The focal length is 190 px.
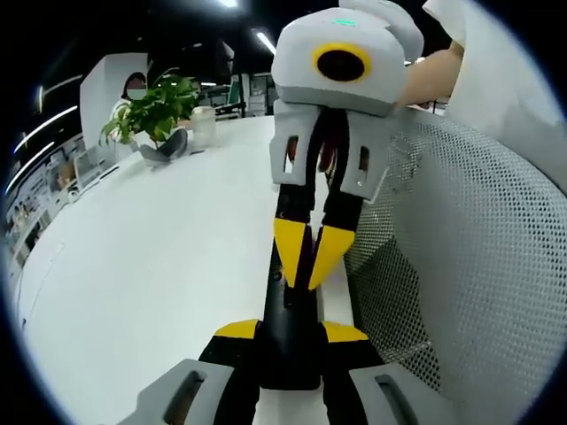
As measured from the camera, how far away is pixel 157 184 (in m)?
0.33

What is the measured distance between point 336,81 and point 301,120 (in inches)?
1.46

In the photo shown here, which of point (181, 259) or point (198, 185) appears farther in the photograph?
point (198, 185)

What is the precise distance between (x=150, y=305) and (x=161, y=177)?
0.36 meters

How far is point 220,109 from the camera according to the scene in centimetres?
132.0

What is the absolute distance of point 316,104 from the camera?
9.8cm

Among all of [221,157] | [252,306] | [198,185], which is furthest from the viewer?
[221,157]

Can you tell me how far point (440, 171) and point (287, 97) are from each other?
0.15 metres

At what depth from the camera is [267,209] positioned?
0.794ft

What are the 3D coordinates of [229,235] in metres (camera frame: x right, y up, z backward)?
(-0.072, -0.008, -0.203)

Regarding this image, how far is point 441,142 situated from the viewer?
128 mm

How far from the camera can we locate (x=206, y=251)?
0.18 metres

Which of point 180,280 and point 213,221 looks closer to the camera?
point 180,280

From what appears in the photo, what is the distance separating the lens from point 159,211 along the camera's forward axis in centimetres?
24.7

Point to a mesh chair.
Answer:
(478, 266)

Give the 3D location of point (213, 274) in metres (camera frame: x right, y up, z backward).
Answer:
(-0.075, -0.042, -0.162)

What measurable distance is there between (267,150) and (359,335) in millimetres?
461

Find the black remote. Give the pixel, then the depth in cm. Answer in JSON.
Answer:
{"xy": [288, 355], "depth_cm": 9.0}

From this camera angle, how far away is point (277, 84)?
0.08m
